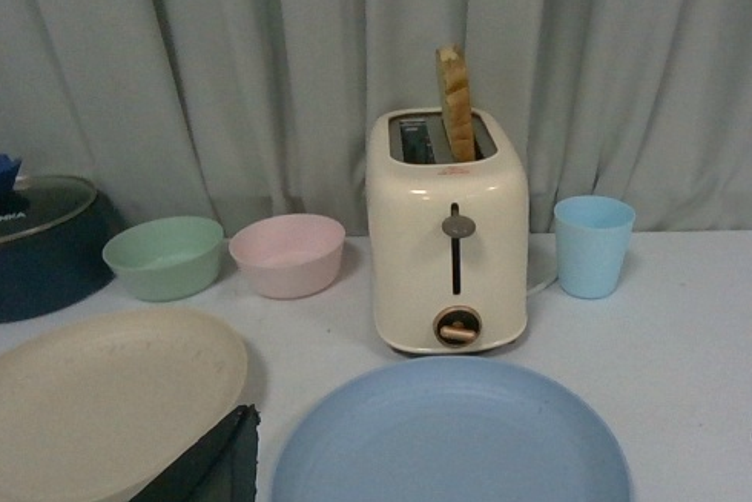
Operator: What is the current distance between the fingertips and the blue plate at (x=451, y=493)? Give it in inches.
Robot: It's 12.5 in.
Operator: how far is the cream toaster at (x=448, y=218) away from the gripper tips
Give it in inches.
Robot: 13.7 in in a straight line.
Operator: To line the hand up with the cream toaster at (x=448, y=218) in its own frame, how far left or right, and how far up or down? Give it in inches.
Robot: Move 0.1 in to the right and 4.7 in down.
